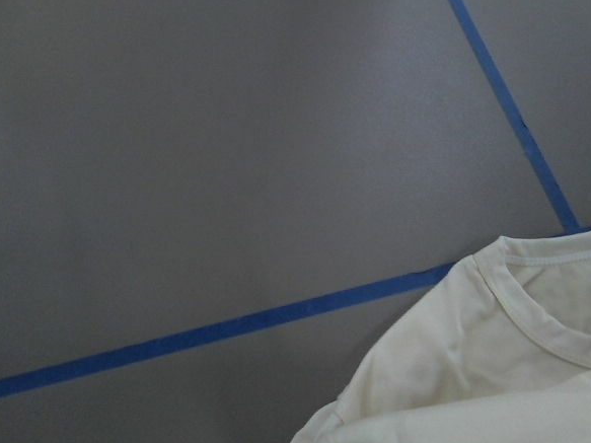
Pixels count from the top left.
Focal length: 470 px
distance from camera to the spot at (313, 311)? Round it.
About 28 centimetres from the camera.
In this picture, how far from the camera is the spot at (460, 231)? Round it.
Depth: 29 centimetres.
Estimate, in the real 3D scene, the distance from the spot at (259, 394) to the spot at (363, 242). Round it.
approx 11 centimetres
The spot at (313, 311) is how far from the spot at (392, 374)? Round it.
Best guess: 6 centimetres.
what depth is the spot at (392, 374) at
Round it.
It's 25 centimetres away.
Less than 50 centimetres from the camera: is that where the spot at (259, 394) is? (yes/no)
yes
What's the distance to the spot at (309, 359) from the camera position? Round it.
Maybe 27 centimetres.
